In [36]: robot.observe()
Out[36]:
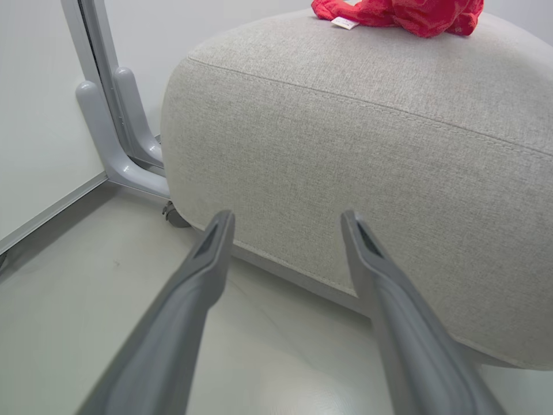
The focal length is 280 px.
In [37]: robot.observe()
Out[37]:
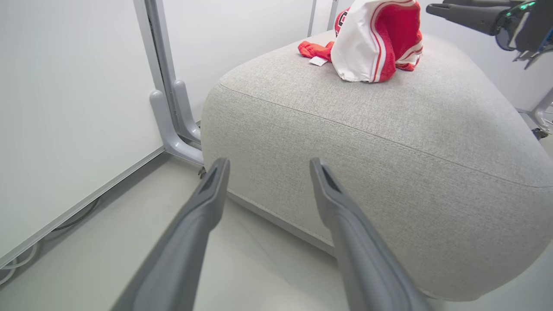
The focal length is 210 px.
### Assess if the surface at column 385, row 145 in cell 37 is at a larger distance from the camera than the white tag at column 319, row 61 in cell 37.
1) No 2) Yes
1)

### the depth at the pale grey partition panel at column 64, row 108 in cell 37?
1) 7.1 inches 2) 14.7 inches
2)

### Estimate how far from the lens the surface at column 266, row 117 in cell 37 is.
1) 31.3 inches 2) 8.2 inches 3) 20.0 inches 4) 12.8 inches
4)

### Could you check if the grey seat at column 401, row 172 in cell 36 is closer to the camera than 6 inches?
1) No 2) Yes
1)

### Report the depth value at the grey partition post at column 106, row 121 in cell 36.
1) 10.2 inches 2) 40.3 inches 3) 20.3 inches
3)

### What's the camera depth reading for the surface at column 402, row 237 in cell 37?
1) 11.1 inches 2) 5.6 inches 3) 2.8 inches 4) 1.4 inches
1)

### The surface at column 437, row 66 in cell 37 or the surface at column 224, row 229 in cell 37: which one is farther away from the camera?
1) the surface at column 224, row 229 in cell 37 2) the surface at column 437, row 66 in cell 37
1)

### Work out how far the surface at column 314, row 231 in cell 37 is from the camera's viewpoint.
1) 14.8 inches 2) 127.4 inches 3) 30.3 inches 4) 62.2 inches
1)

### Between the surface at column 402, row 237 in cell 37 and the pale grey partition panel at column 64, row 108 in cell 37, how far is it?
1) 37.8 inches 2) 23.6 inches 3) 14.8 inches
2)

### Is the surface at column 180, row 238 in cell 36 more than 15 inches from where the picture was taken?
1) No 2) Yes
2)

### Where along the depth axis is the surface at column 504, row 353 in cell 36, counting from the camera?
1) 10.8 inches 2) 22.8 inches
1)

